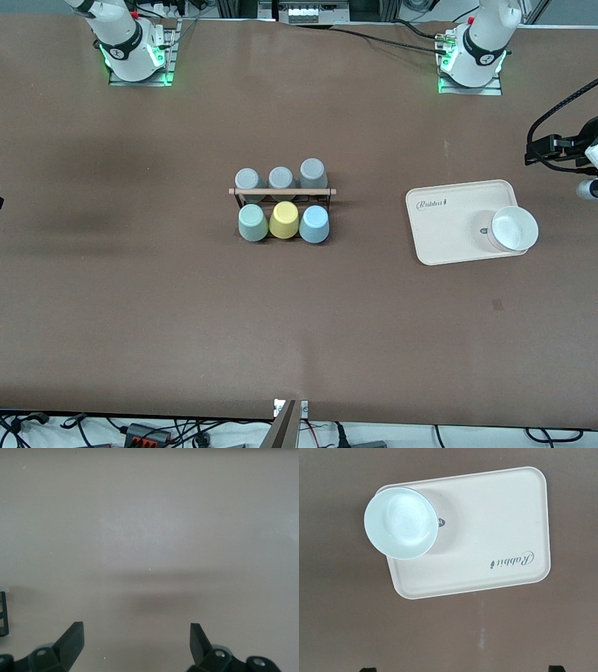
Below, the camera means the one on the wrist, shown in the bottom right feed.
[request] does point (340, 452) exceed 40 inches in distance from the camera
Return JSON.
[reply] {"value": false}
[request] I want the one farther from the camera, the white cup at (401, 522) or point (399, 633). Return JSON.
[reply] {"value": "point (399, 633)"}
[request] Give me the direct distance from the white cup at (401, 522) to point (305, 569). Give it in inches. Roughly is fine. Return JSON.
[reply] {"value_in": 8}
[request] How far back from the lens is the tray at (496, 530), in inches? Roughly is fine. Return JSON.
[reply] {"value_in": 21}
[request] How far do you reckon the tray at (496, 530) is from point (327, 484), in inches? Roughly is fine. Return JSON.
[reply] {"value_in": 12}
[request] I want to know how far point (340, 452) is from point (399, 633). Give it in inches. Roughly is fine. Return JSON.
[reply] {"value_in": 14}
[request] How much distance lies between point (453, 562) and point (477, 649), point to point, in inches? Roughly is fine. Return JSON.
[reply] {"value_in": 8}
